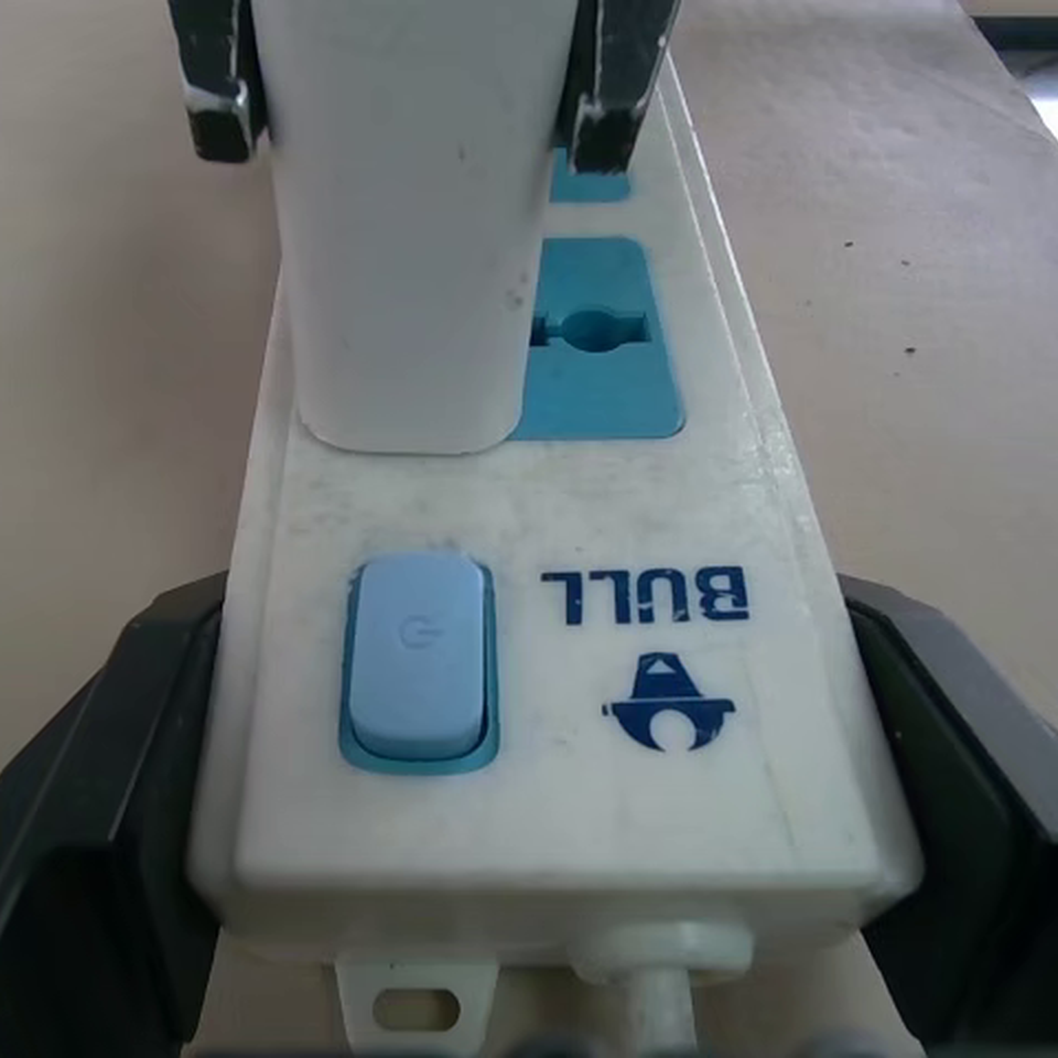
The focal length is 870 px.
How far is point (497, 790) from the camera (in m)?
0.071
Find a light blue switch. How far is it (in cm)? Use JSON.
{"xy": [417, 629], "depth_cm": 7.5}
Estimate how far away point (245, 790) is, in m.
0.070
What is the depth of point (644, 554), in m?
0.083
